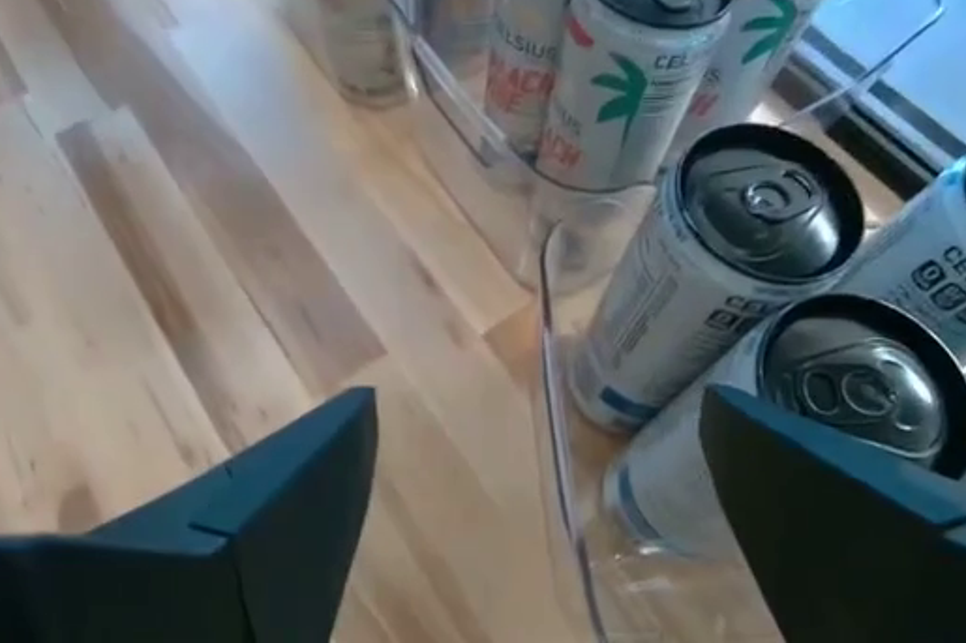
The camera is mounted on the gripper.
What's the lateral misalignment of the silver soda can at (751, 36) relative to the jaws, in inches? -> Right by 3.5 in
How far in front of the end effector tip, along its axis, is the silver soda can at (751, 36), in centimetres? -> Approximately 15.6 cm
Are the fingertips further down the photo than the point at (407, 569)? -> No
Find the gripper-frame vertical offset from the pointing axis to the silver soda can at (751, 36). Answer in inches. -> Up by 2.8 in
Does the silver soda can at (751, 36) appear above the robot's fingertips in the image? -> Yes
